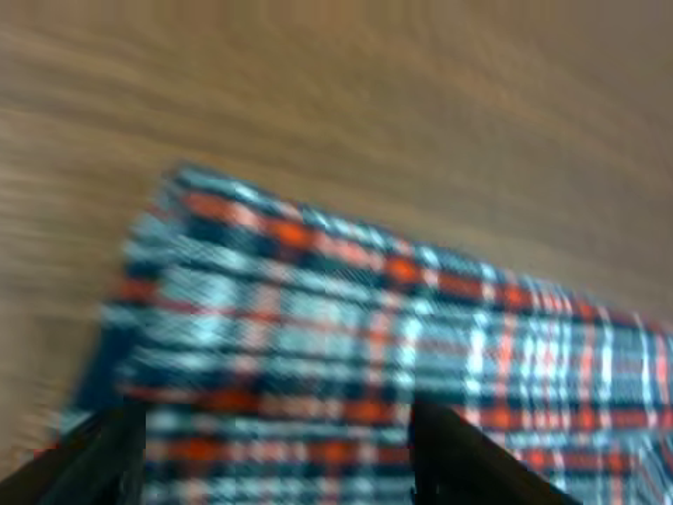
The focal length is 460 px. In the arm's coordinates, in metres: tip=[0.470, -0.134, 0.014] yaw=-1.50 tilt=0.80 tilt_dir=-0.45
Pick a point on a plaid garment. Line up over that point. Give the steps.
Plaid garment: at (290, 320)
Spot straight below the gripper: (234, 403)
Offset right in the image ≈ 0.016 m
Offset up in the image ≈ 0.022 m
Image right, in the arm's axes = (cos(yaw), sin(yaw)) = (cos(-1.50), sin(-1.50)) = (0.071, -0.997)
Image up, in the arm's axes = (-sin(yaw), cos(yaw)) = (0.997, 0.071)
Move = offset right · image right + offset up · image up = 0.016 · (0.071, -0.997) + 0.022 · (0.997, 0.071) = (0.023, -0.014) m
Goal = tip + move = (0.470, -0.134) + (0.023, -0.014) = (0.493, -0.148) m
Distance to move = √(0.023² + (-0.014)²) = 0.027 m
Lined up before the move (within 0.02 m)? 0.027 ≥ 0.02, so no
